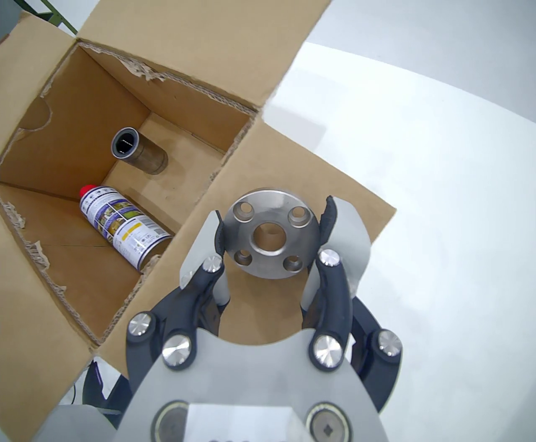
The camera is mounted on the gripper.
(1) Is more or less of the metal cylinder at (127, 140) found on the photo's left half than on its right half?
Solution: more
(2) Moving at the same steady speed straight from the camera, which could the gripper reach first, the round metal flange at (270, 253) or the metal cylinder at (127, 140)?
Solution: the round metal flange
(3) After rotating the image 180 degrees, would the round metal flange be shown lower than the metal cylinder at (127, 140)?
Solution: no
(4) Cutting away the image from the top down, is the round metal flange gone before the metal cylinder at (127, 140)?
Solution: no
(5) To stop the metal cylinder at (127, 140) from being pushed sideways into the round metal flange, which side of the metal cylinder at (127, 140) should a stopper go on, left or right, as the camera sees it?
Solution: right
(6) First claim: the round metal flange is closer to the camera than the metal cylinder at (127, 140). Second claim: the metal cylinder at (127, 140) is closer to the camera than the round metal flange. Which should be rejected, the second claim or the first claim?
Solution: the second claim
